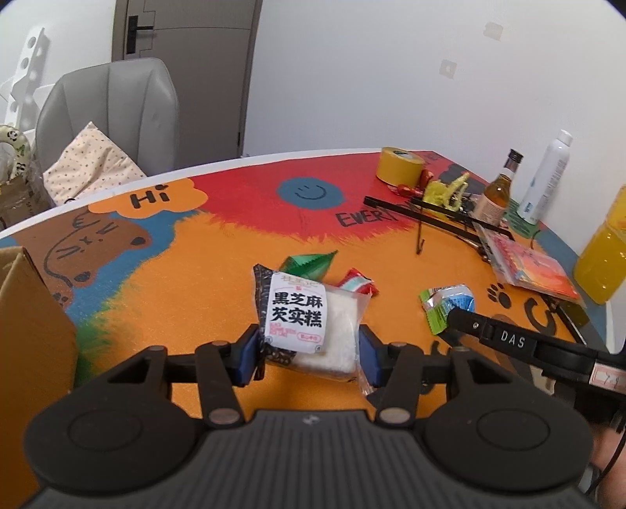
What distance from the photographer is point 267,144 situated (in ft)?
5.350

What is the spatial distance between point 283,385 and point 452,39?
3.104ft

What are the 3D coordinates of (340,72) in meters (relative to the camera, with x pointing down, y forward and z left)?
(-0.765, 0.997, -0.127)

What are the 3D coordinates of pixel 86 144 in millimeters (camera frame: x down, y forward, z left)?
(-335, 602, 640)

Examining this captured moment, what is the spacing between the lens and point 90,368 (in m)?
0.162

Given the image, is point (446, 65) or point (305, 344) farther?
point (446, 65)

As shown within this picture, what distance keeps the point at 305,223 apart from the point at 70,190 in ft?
2.368

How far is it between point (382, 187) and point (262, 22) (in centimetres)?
161.5

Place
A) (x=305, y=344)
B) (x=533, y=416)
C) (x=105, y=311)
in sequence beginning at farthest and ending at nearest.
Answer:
(x=105, y=311) → (x=305, y=344) → (x=533, y=416)

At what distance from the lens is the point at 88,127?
23.50 inches

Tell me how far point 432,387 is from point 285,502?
0.681ft

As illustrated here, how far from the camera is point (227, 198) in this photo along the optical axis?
355mm

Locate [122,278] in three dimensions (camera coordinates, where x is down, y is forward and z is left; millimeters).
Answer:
(16, 231, 175)

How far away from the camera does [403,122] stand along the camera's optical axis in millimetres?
857

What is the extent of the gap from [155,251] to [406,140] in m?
0.865

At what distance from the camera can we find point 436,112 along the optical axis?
742mm

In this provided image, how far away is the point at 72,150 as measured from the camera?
22.79 inches

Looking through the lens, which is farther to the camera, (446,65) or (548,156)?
(446,65)

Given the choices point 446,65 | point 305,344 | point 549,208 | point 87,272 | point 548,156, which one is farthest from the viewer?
point 446,65

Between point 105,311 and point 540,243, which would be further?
point 540,243

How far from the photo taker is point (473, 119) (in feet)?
2.147

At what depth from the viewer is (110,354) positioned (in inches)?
6.91

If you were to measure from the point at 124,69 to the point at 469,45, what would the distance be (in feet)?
3.360
